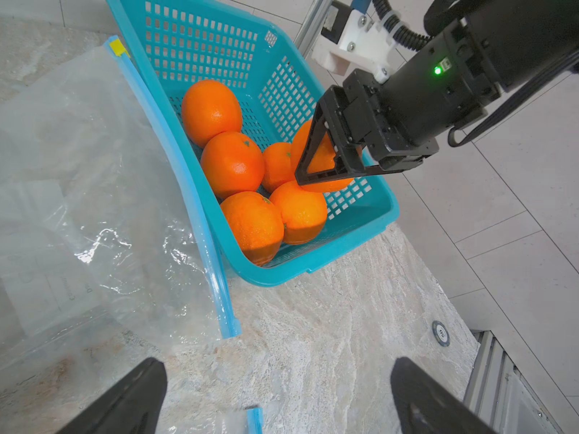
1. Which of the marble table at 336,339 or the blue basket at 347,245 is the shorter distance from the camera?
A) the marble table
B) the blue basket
B
